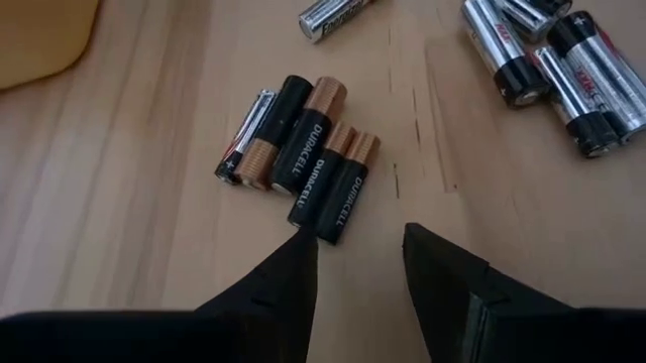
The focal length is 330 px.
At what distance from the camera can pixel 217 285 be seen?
12.2cm

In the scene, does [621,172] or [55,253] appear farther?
[55,253]

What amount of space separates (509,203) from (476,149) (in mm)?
22

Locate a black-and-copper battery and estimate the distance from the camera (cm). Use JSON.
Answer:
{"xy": [328, 206], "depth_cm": 11.4}

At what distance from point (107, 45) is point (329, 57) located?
0.146m

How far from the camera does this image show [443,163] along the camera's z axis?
4.70 inches

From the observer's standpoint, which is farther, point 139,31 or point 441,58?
point 139,31

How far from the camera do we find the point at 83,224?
0.148 meters

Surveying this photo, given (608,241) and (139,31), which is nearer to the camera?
(608,241)

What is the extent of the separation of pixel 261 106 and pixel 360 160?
5.1cm

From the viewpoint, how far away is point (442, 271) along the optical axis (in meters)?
0.075

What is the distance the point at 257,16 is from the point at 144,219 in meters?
0.120

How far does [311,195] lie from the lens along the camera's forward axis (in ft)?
0.382

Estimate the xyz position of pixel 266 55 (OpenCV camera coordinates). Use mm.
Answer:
(-29, -64, 163)

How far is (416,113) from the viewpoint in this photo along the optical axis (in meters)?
0.130

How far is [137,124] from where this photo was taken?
165 mm

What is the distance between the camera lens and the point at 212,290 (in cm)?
12.1

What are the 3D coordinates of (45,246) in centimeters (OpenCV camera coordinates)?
(-12.8, 2.9, 14.8)
